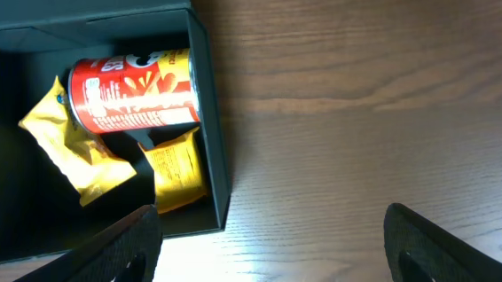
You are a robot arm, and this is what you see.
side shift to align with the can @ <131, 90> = 102 mm left.
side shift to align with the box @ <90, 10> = 131 mm left.
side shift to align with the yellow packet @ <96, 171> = 155 mm left.
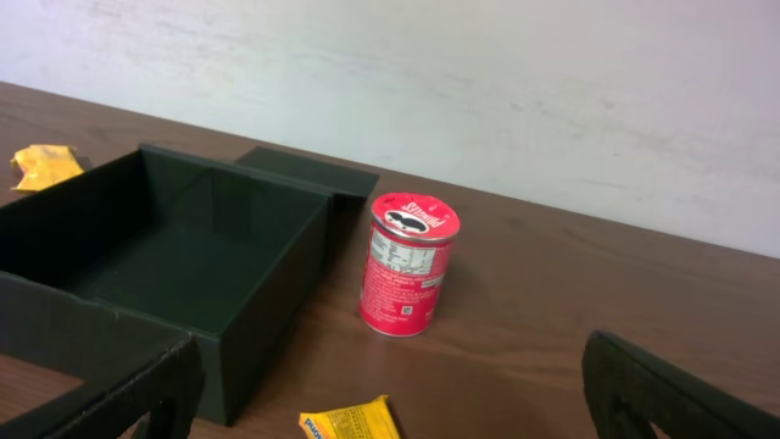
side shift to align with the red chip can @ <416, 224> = 21 mm right.
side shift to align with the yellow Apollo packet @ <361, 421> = 15 mm left.
